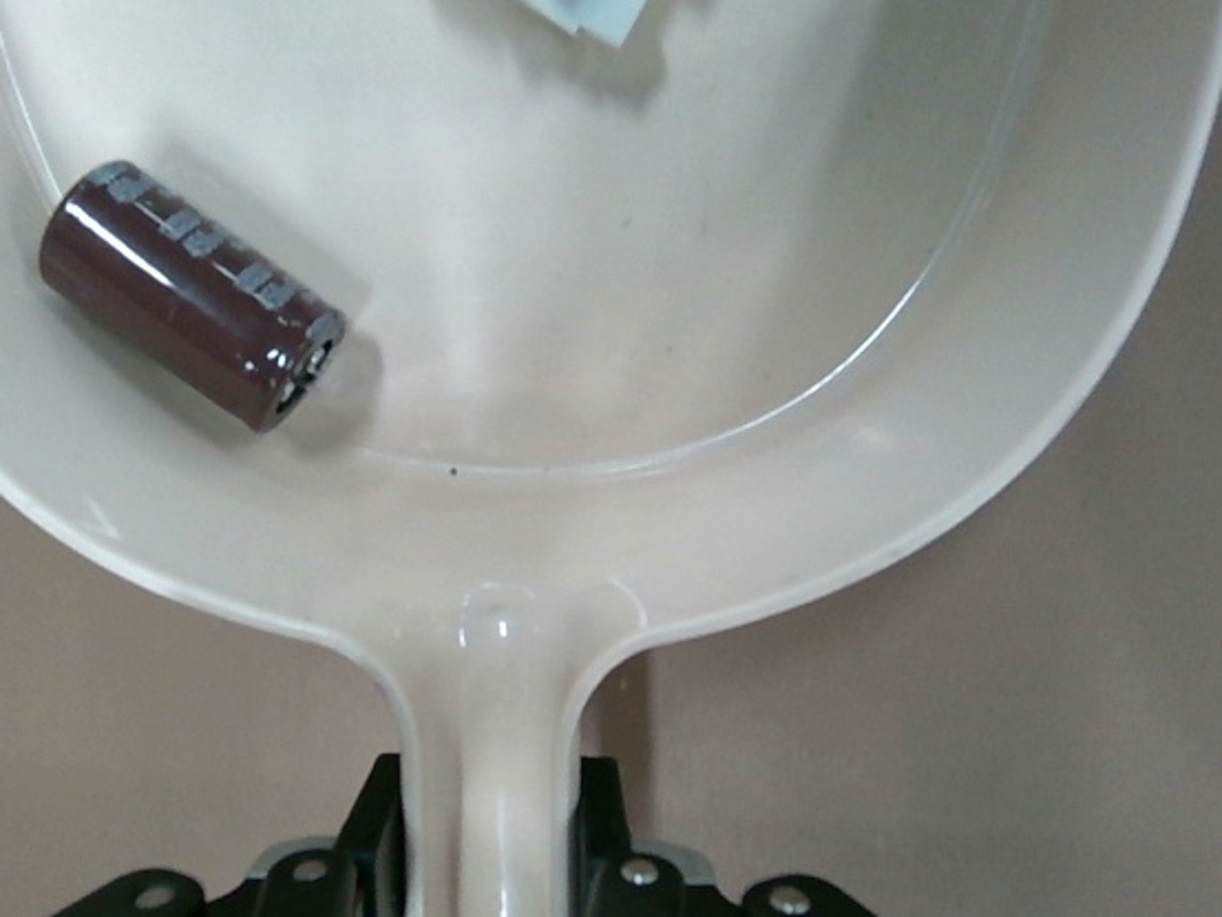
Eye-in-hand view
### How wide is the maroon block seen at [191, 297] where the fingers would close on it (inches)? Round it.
1 in.

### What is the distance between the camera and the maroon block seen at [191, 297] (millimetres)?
158 mm.

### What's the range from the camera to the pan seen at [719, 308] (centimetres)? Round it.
17 cm.

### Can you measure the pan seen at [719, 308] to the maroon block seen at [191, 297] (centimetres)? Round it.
10 cm.

